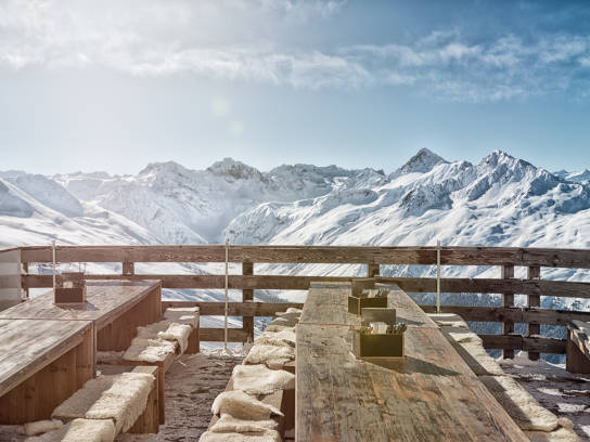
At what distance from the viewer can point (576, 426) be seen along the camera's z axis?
11.2 ft

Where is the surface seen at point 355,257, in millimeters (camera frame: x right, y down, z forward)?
(727, 439, 5245)

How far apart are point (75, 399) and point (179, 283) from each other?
2.78m

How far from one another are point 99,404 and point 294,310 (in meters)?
2.67

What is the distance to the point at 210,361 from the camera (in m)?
4.91

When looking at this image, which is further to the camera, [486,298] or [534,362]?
[486,298]

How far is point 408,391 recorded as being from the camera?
183 cm

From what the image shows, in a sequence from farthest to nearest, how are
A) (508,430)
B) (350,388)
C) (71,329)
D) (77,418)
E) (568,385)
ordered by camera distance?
(568,385)
(71,329)
(77,418)
(350,388)
(508,430)

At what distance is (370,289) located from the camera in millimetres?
3478

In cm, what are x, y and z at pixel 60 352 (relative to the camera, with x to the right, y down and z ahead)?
(-138, 78, 261)

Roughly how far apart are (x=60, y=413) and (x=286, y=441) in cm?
139

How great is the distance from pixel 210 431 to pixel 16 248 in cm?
448

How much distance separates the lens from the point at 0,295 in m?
5.07

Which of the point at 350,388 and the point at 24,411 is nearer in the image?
the point at 350,388

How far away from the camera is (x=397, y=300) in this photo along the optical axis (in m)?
3.81

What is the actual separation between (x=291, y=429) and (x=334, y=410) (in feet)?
4.81

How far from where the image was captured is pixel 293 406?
2.86m

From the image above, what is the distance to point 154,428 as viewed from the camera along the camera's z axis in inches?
126

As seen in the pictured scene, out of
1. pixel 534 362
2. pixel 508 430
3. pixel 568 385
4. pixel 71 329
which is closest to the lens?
pixel 508 430

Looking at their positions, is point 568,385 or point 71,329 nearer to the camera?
point 71,329

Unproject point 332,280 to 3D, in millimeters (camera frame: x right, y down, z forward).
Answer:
(455, 716, 5275)

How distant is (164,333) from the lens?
4.10 meters

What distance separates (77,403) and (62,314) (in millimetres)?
981
